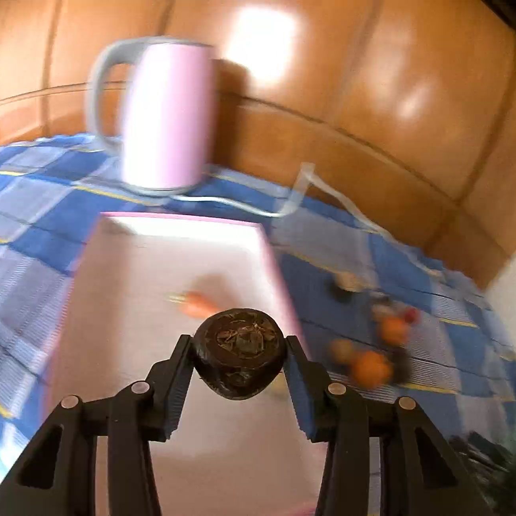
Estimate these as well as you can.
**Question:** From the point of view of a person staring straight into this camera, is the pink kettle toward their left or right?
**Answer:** Right.

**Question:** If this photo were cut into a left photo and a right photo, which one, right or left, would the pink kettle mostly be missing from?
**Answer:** Right.

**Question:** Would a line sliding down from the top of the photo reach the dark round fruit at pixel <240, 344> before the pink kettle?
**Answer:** No.

